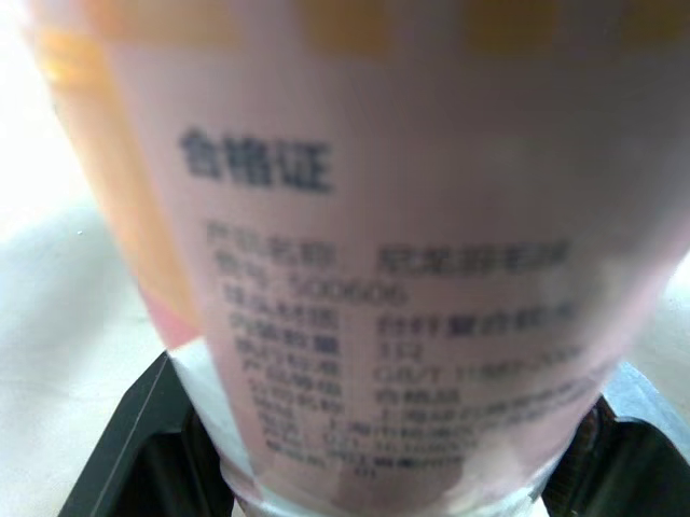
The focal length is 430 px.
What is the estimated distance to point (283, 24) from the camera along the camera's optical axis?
0.036 meters

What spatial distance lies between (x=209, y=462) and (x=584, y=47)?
2.80 inches

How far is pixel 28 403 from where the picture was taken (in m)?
0.108

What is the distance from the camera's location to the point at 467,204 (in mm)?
41

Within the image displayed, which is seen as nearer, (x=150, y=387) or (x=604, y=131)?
(x=604, y=131)

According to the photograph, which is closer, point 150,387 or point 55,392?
point 150,387

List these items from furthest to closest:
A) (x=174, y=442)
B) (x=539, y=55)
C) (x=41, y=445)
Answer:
(x=41, y=445) > (x=174, y=442) > (x=539, y=55)

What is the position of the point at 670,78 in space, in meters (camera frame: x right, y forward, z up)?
(0.030, 0.038, 0.017)

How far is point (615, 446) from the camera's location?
6.1cm

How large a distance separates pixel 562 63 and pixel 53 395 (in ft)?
0.438

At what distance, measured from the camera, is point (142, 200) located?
4.9 centimetres

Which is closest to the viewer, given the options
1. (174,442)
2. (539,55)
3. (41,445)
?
(539,55)

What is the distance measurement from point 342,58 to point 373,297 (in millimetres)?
24

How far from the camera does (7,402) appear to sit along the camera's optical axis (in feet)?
0.354

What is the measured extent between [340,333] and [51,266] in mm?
154

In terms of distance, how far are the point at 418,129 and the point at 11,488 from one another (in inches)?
4.57

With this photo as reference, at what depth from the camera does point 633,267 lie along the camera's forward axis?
1.96 inches

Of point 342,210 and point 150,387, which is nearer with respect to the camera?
point 342,210

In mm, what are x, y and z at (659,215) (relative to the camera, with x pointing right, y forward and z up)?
(35, 47, 5)

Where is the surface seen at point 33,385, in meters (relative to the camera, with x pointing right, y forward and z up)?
(-0.085, 0.113, -0.034)

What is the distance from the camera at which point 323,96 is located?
0.038m

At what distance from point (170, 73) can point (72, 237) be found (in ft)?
0.535

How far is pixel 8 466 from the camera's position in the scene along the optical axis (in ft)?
0.313
